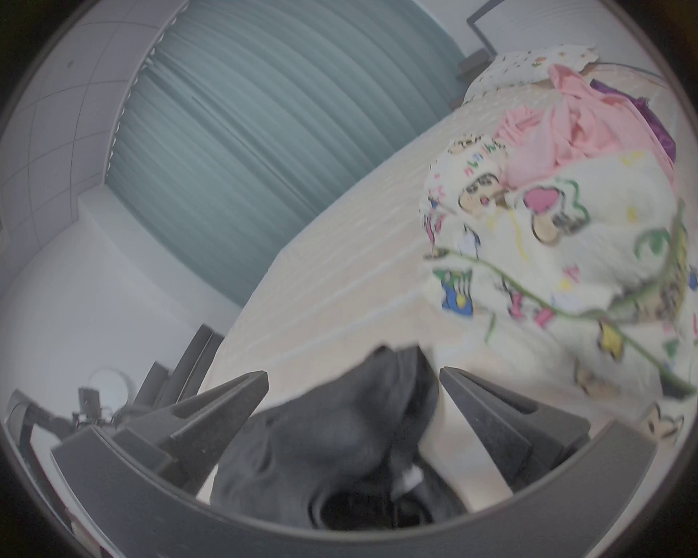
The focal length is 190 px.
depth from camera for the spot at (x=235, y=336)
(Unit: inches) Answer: 25.0
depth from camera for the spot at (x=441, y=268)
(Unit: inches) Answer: 5.5
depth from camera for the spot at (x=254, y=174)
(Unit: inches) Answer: 50.4
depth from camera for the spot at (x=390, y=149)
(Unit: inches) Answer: 45.4
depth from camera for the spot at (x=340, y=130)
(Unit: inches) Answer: 43.1
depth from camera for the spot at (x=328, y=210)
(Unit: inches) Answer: 40.6
